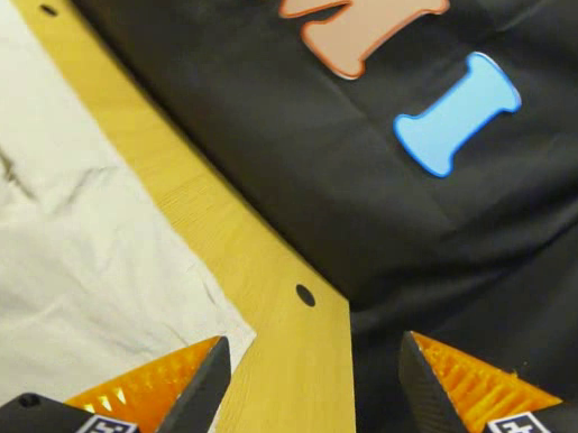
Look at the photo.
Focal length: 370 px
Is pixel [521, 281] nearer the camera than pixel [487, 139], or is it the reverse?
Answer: pixel [487, 139]
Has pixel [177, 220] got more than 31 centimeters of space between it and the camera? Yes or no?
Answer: yes
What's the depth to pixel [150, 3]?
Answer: 59.2 centimeters
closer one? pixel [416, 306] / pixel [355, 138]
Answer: pixel [355, 138]
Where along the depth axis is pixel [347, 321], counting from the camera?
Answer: 76.5 centimeters
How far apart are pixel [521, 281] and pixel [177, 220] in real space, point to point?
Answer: 82.4 centimeters
